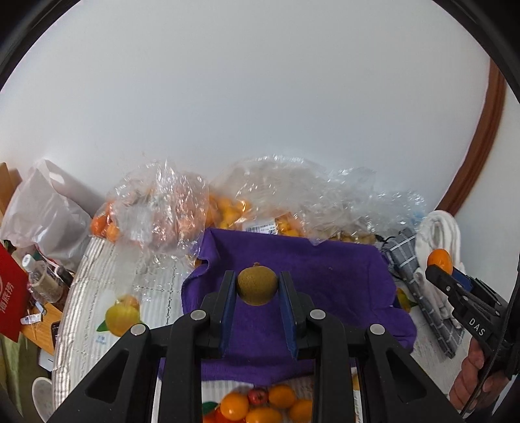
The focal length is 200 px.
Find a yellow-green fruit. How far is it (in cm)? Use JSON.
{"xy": [257, 282], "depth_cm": 11.1}
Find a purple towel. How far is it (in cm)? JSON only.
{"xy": [347, 281], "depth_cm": 32.1}
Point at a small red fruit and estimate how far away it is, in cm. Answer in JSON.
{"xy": [257, 395], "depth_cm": 16.3}
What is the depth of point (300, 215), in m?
0.35
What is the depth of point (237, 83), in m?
0.26
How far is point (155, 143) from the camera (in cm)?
31.4
